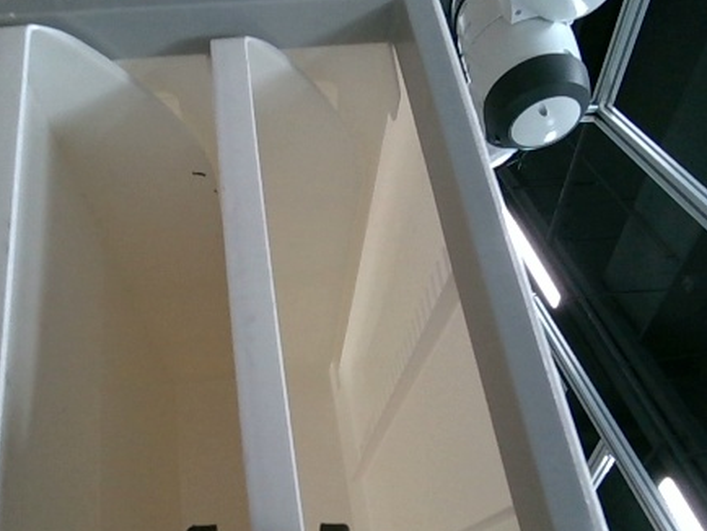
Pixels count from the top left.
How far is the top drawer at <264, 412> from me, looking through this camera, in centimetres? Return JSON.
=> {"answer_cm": 15}
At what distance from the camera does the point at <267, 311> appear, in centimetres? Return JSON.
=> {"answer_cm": 17}
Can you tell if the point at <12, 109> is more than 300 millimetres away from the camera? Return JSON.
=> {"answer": false}
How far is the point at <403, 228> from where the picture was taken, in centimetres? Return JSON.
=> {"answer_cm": 26}
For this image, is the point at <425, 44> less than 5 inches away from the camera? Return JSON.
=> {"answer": false}
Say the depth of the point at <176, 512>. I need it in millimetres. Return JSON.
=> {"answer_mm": 360}
